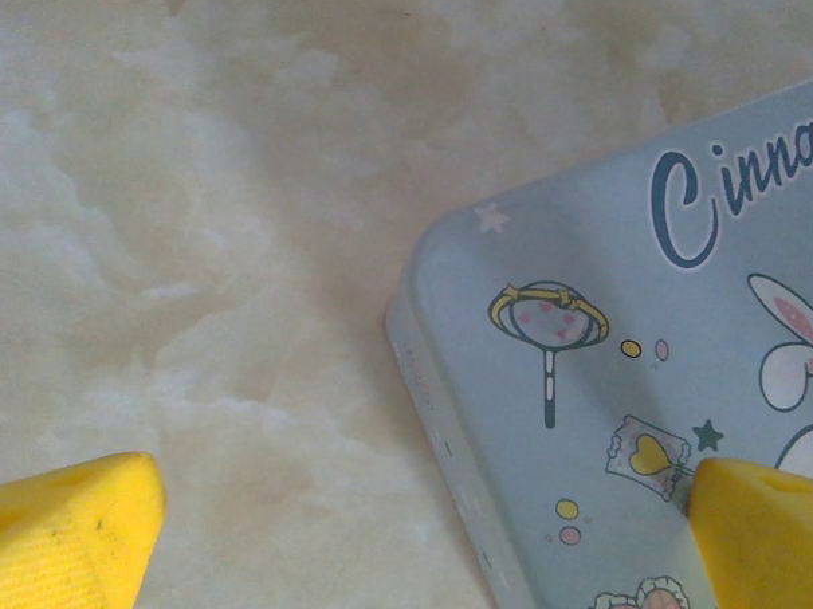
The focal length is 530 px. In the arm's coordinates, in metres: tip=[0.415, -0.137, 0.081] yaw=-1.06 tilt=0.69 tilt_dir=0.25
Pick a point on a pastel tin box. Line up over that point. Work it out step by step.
Pastel tin box: pixel (639, 314)
Going straight down, the gripper lands at: (377, 449)
Error right in the image ≈ 0.039 m
Error up in the image ≈ 0.031 m
Image right, in the arm's axes = (cos(yaw), sin(yaw)) = (cos(-1.06), sin(-1.06)) = (0.489, -0.872)
Image up, in the arm's axes = (-sin(yaw), cos(yaw)) = (0.872, 0.489)
Move = error right × image right + error up × image up = 0.039 × (0.489, -0.872) + 0.031 × (0.872, 0.489) = (0.046, -0.019) m
Goal = tip + move = (0.415, -0.137) + (0.046, -0.019) = (0.461, -0.156) m
Length of the move = √(0.046² + (-0.019)²) = 0.050 m
Lined up before the move (within 0.02 m)? 0.050 ≥ 0.02, so no
